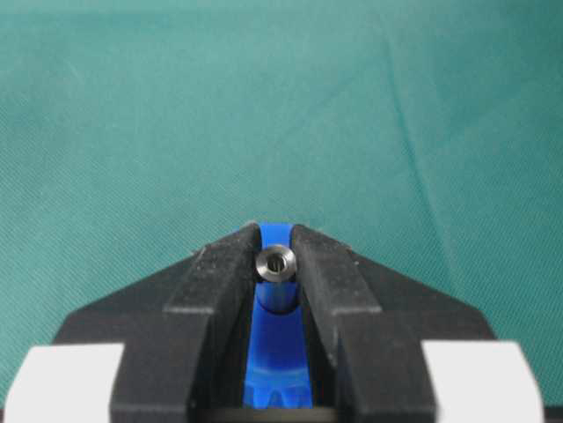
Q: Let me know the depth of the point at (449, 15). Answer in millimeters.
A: 306 millimeters
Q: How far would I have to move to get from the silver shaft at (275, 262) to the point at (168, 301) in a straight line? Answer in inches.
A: 2.6 inches
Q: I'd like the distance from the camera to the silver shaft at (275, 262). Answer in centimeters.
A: 15.3 centimeters
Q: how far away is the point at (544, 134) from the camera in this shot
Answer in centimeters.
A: 27.1 centimeters
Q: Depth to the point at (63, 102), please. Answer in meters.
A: 0.258 meters
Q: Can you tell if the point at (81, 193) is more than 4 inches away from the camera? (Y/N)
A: Y
